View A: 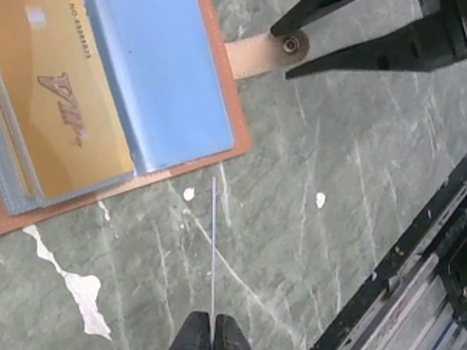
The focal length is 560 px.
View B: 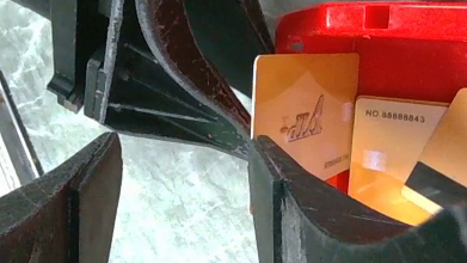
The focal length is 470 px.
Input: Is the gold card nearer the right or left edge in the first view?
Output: Left
